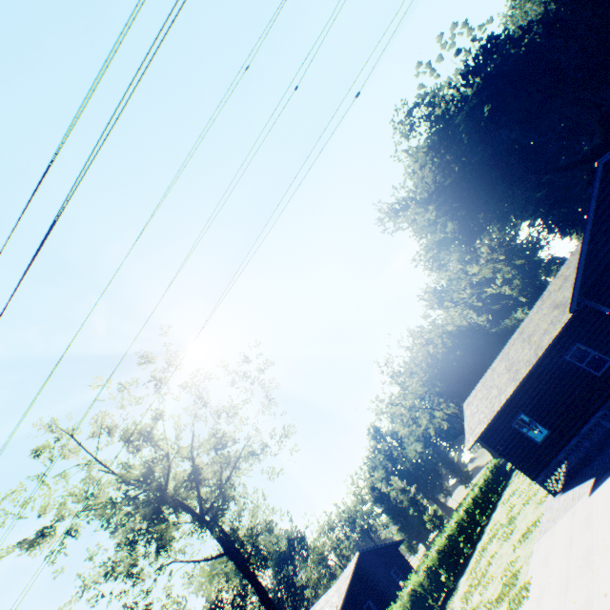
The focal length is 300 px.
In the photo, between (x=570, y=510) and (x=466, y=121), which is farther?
(x=466, y=121)

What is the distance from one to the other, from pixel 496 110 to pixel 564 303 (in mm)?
24704

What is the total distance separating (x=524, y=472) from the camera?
712 inches

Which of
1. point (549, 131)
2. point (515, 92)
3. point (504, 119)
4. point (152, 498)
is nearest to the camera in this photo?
point (152, 498)

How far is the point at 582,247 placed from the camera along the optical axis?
1249 cm

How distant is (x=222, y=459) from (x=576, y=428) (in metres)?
20.1

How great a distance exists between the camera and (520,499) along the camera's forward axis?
2427cm

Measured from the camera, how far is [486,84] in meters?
32.5

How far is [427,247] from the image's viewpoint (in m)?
44.6

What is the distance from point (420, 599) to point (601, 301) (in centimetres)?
2384

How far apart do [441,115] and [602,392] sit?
34.3 meters

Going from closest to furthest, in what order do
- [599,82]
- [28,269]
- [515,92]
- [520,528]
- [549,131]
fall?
[28,269] < [520,528] < [599,82] < [515,92] < [549,131]

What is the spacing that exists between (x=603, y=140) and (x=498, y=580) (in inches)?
1744

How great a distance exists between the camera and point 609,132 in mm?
33375

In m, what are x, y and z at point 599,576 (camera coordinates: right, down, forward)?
(8.29, 7.62, 8.57)

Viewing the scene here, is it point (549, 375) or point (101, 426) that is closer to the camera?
point (549, 375)

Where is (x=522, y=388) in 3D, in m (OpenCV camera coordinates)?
(13.03, 4.99, 18.25)

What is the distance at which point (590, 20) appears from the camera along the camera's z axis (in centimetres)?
2861

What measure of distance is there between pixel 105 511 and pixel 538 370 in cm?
2736

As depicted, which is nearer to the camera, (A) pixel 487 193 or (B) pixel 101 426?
(B) pixel 101 426

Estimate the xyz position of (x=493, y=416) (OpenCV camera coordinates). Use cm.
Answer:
(1120, 666, 1814)

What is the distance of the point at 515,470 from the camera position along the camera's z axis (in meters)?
39.3

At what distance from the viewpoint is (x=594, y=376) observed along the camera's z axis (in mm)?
16141
